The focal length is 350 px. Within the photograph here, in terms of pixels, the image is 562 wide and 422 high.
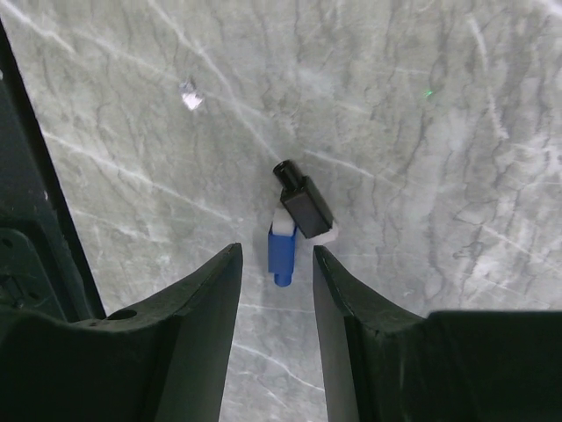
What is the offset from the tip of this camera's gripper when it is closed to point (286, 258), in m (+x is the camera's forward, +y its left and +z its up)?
(0.008, -0.005, -0.004)

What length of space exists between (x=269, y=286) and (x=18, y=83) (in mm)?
146

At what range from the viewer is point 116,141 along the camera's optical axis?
15.2 cm

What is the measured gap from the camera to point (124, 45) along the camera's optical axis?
0.424ft

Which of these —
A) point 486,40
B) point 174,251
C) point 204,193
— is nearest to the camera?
point 486,40

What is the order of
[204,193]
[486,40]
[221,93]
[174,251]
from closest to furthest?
[486,40]
[221,93]
[204,193]
[174,251]

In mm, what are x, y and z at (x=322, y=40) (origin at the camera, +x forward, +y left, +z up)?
(119, -12, 59)

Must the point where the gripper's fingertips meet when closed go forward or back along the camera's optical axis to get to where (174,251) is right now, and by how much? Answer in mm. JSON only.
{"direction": "forward", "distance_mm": 34}

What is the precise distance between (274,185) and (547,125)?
10.6 cm

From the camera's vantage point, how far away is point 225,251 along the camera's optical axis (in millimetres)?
134

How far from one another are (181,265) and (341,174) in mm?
101

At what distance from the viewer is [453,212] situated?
0.486 ft

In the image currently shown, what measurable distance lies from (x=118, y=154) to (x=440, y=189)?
142 mm

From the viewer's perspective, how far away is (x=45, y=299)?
8.25 inches

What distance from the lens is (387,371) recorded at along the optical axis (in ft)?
0.156

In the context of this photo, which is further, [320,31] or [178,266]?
[178,266]

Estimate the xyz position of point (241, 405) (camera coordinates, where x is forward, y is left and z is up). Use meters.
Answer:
(0.261, 0.035, -0.149)

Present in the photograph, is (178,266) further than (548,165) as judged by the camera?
Yes

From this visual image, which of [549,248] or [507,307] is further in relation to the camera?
[507,307]

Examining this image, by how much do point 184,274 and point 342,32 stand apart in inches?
5.65

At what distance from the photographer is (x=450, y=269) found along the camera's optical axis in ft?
0.541

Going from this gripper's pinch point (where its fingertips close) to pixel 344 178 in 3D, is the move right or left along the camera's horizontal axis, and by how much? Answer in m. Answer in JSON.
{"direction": "right", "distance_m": 0.030}

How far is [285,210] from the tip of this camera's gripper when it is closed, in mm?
19

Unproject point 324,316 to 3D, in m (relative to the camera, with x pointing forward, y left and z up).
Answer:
(0.101, -0.011, -0.031)

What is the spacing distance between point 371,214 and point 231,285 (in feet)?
0.228

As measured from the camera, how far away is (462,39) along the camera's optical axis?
113 mm

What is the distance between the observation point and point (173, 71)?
132 mm
